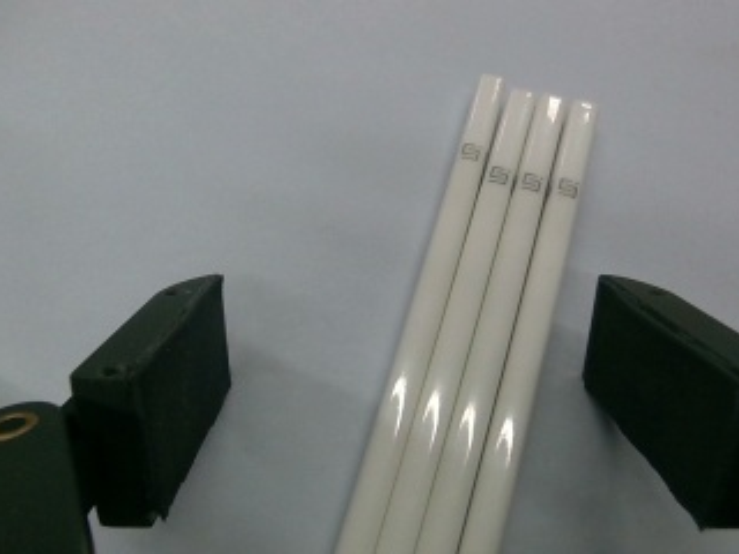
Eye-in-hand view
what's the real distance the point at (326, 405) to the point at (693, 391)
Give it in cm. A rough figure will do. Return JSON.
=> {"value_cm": 6}
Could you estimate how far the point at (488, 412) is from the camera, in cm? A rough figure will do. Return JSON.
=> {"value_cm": 10}
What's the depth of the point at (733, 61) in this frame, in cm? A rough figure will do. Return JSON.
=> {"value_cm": 15}
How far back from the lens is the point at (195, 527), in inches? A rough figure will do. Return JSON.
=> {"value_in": 4}
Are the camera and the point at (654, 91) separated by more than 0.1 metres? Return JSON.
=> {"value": true}
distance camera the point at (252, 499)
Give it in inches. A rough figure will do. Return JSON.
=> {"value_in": 4}
